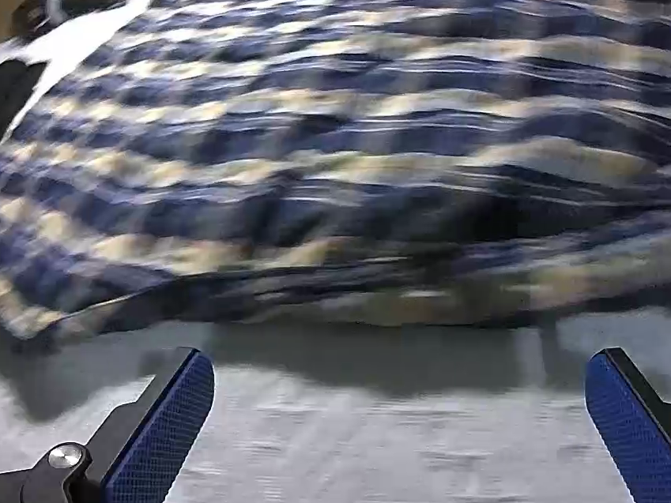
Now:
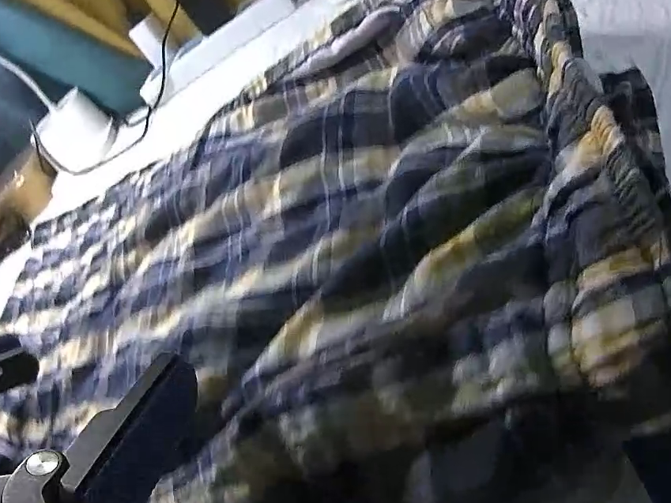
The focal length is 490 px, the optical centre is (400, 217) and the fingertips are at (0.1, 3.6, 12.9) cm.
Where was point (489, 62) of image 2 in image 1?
out of view
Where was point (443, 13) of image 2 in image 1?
out of view
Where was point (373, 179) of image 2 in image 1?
out of view
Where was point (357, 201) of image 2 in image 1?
out of view
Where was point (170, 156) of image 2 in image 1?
out of view
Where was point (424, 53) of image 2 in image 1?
out of view
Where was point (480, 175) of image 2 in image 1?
out of view
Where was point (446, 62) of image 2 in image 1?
out of view
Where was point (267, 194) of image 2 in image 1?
[622, 54]
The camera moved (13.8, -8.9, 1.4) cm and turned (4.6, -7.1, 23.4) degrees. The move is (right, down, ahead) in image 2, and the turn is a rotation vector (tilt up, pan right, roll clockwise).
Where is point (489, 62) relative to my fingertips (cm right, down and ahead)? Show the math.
Same point in image 1: out of view, so can't triangulate
Depth by eye: about 15.0 cm
Right of the camera: about 2.9 cm
Down from the camera: about -5.0 cm
Offset = (right, down, depth) - fingertips = (2.9, -5.0, 15.0) - (0.1, 3.6, 12.9) = (2.8, -8.6, 2.1) cm
Would closing now pinch that exact spot? no
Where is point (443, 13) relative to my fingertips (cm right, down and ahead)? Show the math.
Same point in image 1: out of view, so can't triangulate
Depth by eye: about 16.6 cm
Right of the camera: about 1.6 cm
Down from the camera: about -7.4 cm
Offset = (right, down, depth) - fingertips = (1.6, -7.4, 16.6) - (0.1, 3.6, 12.9) = (1.5, -11.0, 3.7) cm
Would closing now pinch that exact spot? no
